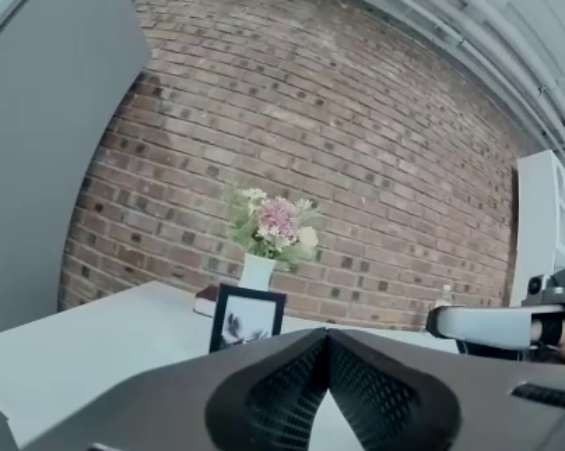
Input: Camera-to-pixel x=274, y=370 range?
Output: 65 millimeters.
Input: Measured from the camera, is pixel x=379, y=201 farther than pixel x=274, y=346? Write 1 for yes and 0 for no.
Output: 1
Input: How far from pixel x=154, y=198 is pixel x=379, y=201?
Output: 835 millimeters.
